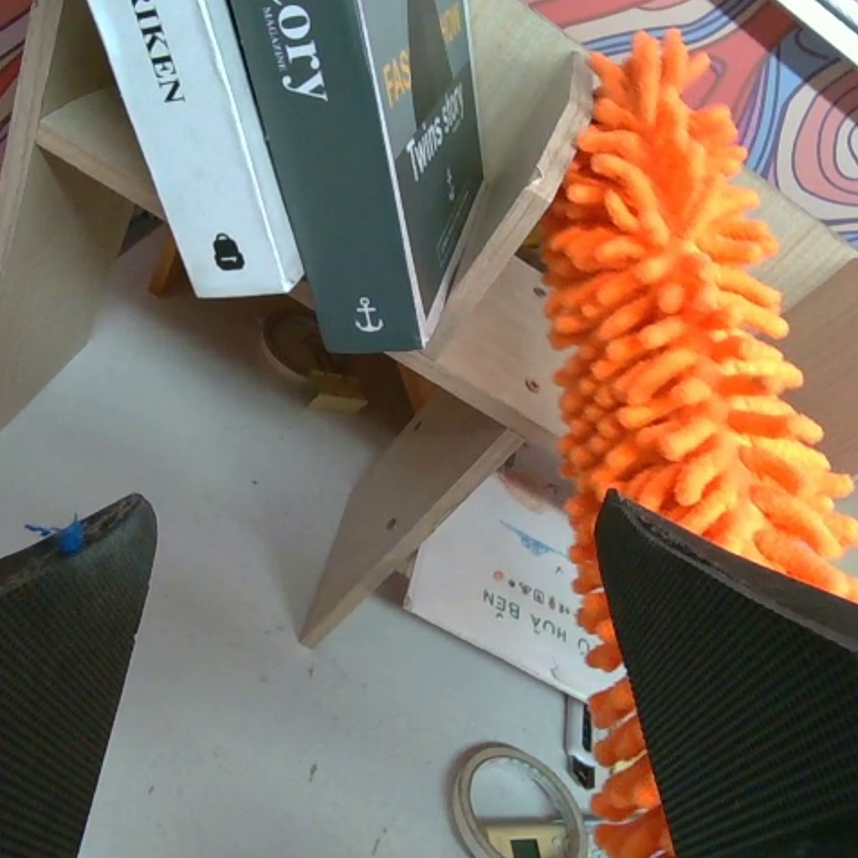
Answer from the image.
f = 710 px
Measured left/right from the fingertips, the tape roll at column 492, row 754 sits 7.8 centimeters right.
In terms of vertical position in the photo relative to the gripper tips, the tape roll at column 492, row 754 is further down.
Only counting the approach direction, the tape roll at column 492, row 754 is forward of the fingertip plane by 5.4 centimeters.
